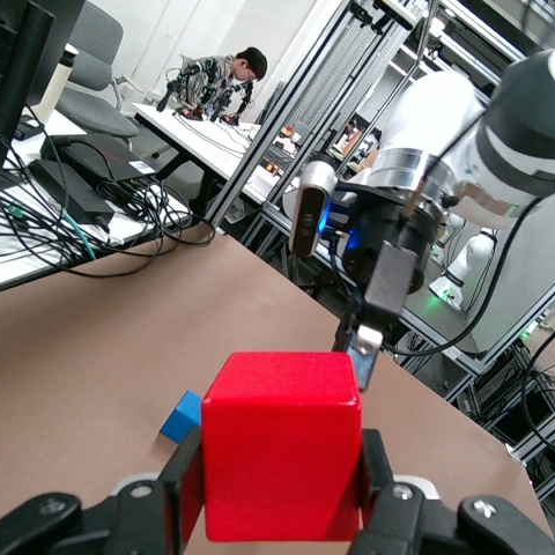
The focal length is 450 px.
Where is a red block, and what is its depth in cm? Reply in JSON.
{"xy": [280, 411], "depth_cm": 14.0}
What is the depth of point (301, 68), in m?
1.219
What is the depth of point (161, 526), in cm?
9.7
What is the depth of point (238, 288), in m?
1.128
